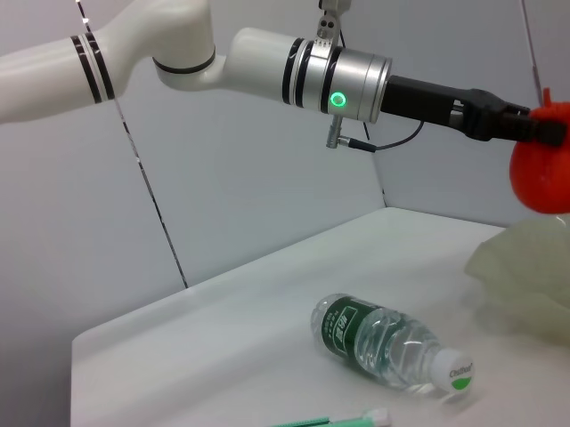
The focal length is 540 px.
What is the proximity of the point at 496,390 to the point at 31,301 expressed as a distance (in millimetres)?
714

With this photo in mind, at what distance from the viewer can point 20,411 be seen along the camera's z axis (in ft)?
2.88

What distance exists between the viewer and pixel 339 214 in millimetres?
1028

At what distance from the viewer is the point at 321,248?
0.92 m

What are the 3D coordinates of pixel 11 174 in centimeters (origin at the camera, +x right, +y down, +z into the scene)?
(-42.4, -6.0, 82.6)

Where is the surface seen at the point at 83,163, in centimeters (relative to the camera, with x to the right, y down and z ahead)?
(-32.9, -8.1, 86.0)

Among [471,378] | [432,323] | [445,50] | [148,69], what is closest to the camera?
[471,378]

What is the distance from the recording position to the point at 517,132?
17.05 inches

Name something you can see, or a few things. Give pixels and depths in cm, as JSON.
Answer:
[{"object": "bottle", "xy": [383, 342], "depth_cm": 46.4}]

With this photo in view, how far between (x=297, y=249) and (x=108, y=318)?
1.116 feet

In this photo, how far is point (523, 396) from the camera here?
0.42 meters

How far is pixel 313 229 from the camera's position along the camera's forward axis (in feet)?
3.33

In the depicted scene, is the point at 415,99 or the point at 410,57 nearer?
the point at 415,99

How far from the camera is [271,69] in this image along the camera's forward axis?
45.4cm

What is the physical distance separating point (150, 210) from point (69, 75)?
1.652ft

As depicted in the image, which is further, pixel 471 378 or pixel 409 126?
pixel 409 126

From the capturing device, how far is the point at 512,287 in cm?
54.3

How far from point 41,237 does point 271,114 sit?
1.398 ft
